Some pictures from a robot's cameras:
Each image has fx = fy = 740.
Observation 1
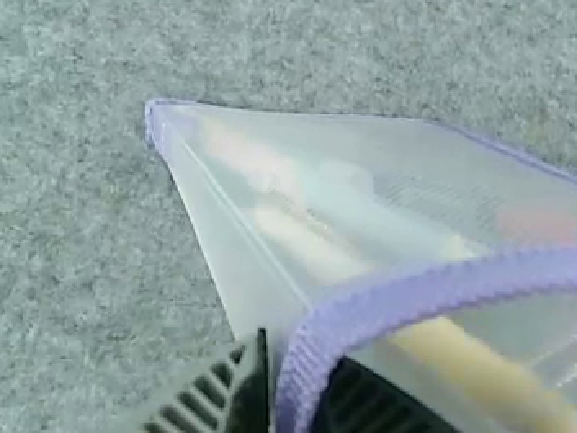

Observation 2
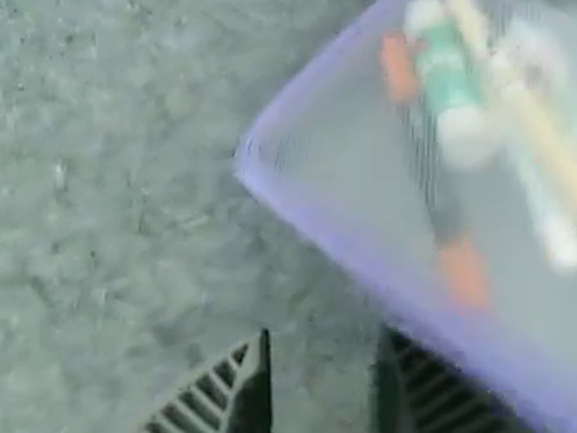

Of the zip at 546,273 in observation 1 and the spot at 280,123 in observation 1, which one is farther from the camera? the spot at 280,123 in observation 1
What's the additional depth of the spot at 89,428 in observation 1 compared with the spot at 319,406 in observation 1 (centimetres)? 15.7 centimetres
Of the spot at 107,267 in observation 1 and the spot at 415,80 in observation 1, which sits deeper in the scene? the spot at 415,80 in observation 1
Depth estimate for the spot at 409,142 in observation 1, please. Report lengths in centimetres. 29.9 centimetres
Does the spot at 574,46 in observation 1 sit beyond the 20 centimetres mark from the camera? yep
